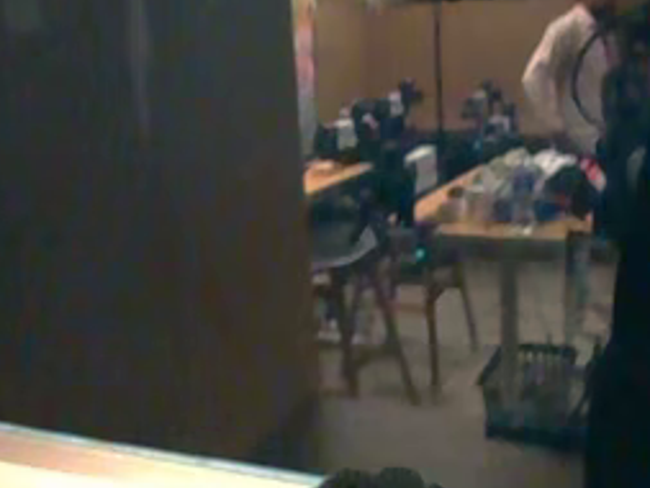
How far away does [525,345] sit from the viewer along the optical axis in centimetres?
46.3

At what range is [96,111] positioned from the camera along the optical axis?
56.3 centimetres

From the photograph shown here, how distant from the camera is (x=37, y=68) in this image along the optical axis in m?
0.577

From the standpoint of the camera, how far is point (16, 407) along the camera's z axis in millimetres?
668

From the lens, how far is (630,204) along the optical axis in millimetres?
418

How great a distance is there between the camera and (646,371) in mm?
434

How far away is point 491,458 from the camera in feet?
1.601

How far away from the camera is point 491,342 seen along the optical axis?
47.3cm
